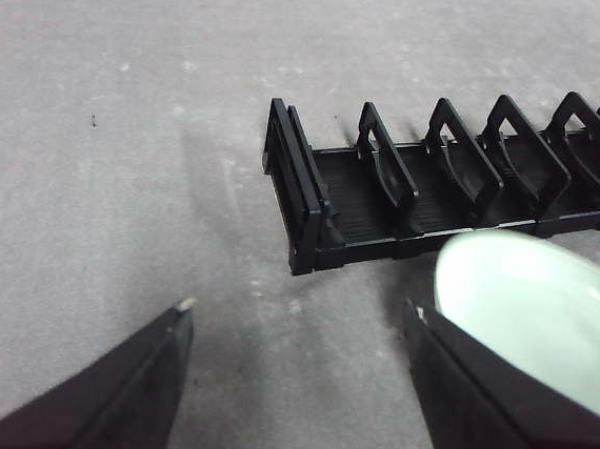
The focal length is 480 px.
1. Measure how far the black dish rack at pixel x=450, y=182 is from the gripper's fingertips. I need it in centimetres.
34.0 centimetres
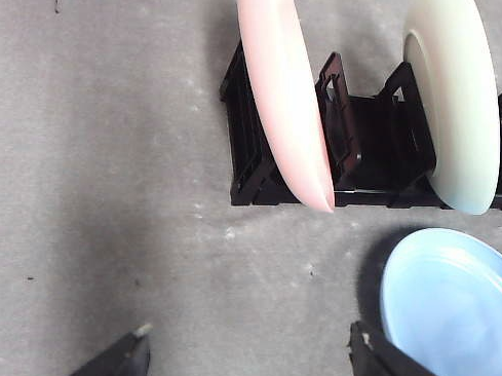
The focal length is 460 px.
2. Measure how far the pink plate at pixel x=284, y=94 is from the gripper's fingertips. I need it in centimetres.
20.0 centimetres
